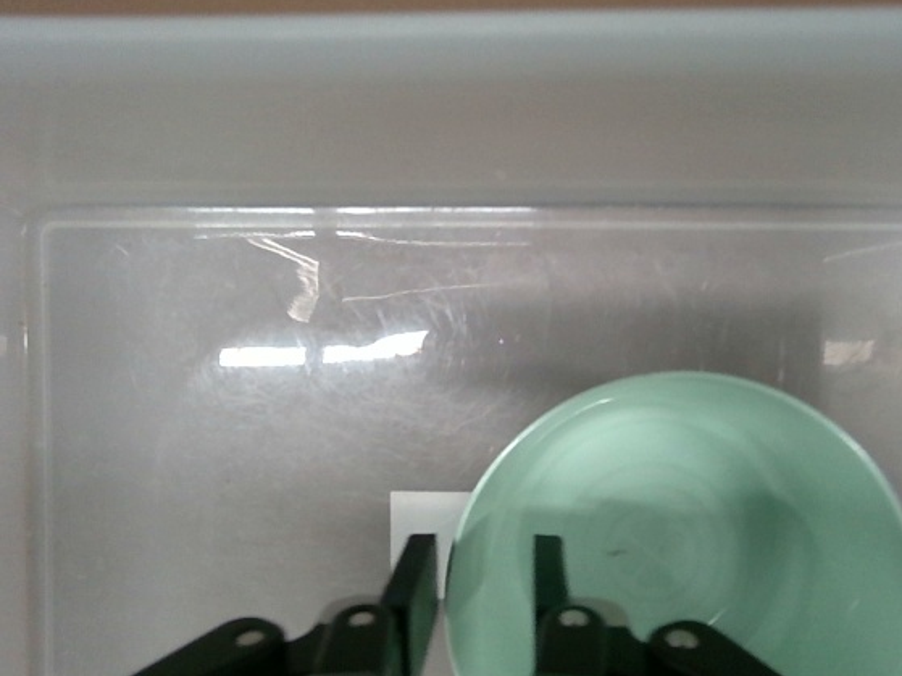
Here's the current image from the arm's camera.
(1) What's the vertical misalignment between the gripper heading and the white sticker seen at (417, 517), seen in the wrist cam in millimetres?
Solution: up 5 millimetres
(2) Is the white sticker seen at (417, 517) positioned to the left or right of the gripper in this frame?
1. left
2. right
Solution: 1
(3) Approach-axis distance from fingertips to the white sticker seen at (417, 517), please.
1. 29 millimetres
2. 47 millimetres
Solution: 2
